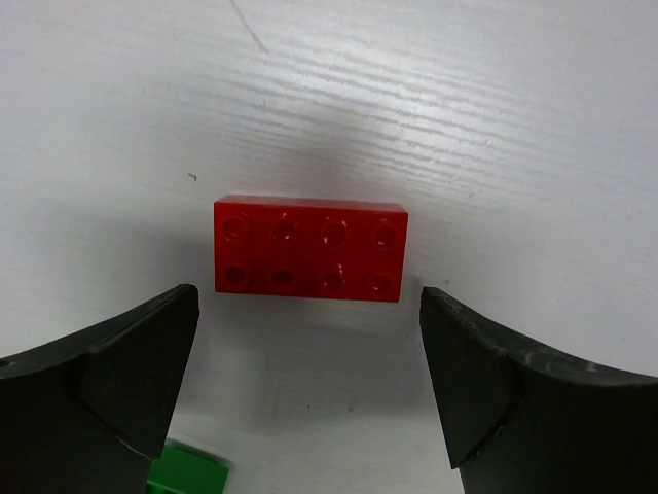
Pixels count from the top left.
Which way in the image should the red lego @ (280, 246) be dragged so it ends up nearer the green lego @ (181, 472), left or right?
left
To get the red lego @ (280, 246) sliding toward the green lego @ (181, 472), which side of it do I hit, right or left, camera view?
right
